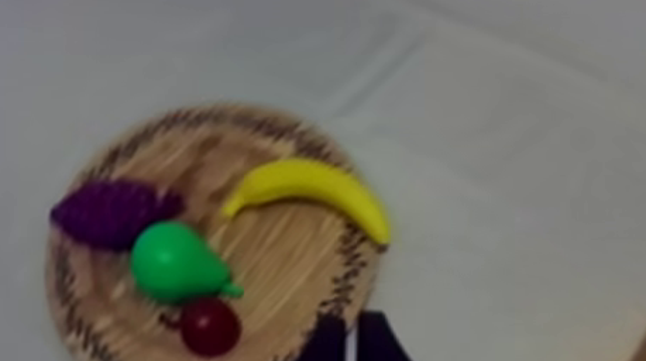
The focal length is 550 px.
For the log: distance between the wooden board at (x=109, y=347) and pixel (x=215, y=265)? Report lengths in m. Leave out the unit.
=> 0.115
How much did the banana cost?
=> Can't tell from the photo
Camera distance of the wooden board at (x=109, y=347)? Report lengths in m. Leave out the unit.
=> 0.411
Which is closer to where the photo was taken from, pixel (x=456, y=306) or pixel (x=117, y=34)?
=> pixel (x=456, y=306)
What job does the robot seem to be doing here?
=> Possibly picking or placing toy fruit
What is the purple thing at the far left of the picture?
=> It looks like a bunch of purple grapes, probably a toy one.
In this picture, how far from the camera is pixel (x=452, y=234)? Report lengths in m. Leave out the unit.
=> 0.465
